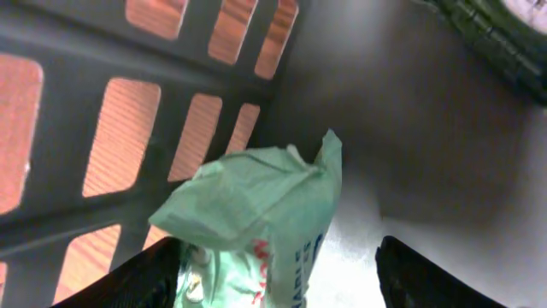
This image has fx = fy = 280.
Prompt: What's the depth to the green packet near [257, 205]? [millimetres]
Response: The depth is 77 mm.

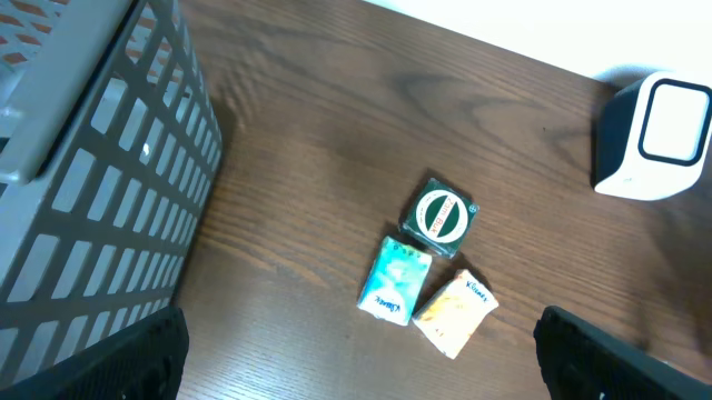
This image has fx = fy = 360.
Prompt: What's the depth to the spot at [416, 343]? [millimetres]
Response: The depth is 371 mm.

